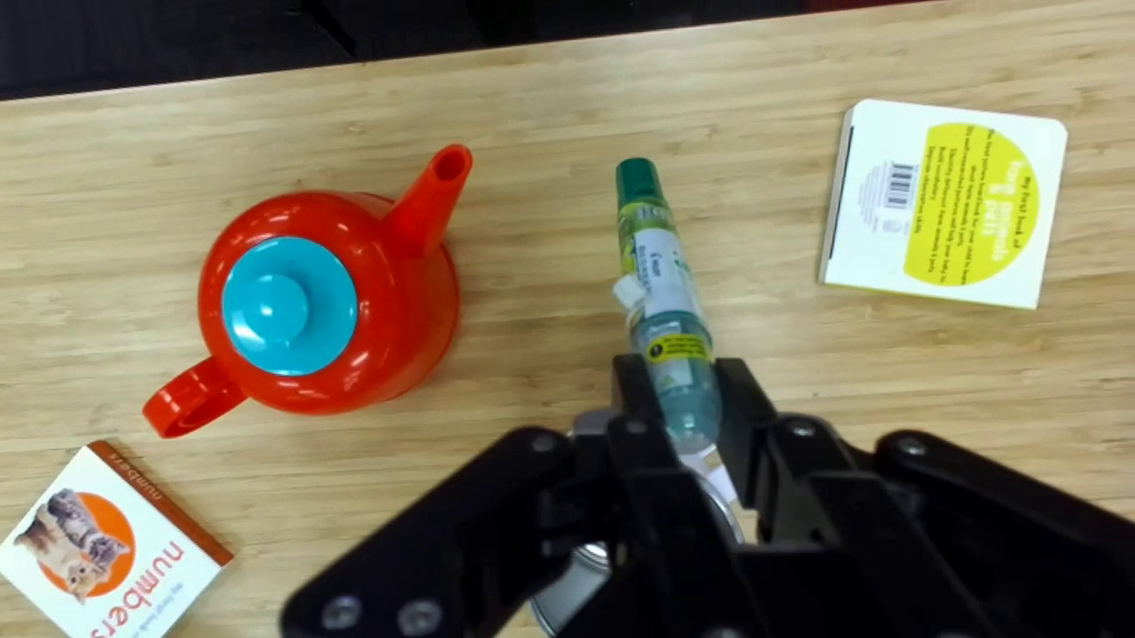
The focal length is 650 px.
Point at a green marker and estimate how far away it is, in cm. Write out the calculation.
Pixel: (661, 270)
Edges: (626, 321), (697, 299)
Size in pixels = sqrt((697 - 626)^2 + (321 - 299)^2) = 74 px
Actual size: about 2.0 cm
Distance from the camera = focal length * actual size / size in pixels = 650 * 2.0 / 74 = 17.6 cm
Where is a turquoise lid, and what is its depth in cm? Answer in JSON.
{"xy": [307, 307], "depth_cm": 25.6}
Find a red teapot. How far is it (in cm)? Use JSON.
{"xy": [390, 309], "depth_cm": 27.6}
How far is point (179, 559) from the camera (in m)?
0.354
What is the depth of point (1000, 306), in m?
0.332
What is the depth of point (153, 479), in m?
0.366
